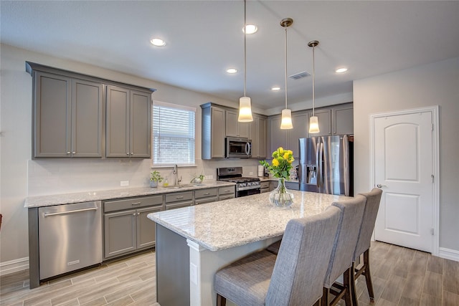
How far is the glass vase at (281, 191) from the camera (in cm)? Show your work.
Edges: (281, 178), (281, 207)
Real size ≈ 29.3 cm
Size in pixels = 207 - 178 = 29 px
Focal length ≈ 220 px
Distance = focal length · real size / size in pixels = 220 · 29.3 / 29 = 222.3 cm
